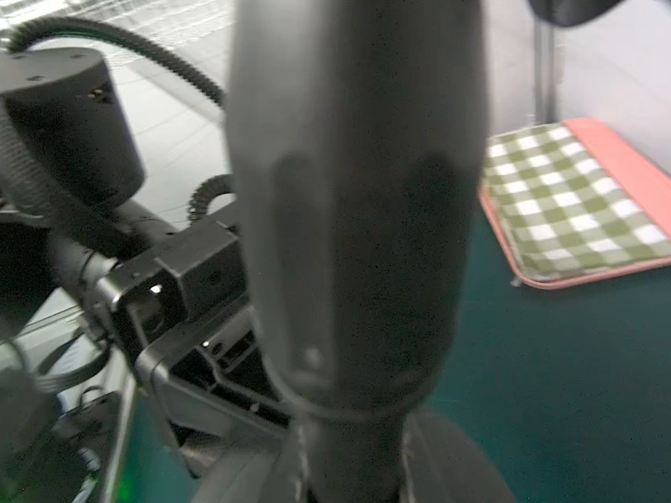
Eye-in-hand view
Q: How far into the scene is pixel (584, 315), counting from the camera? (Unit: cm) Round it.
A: Pixel (584, 315) sits about 42 cm away.
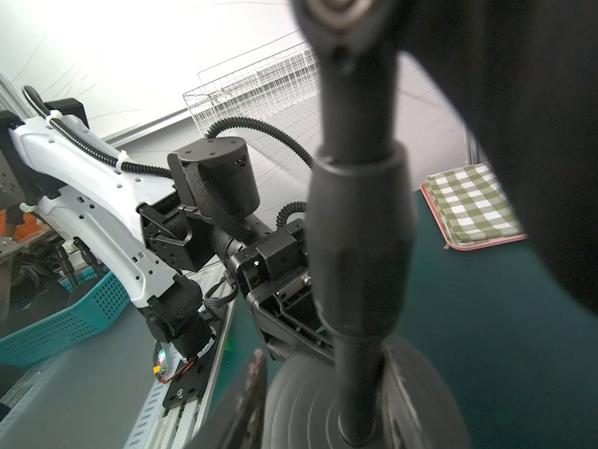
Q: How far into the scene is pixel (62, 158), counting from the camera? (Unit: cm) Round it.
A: Pixel (62, 158) sits about 30 cm away.
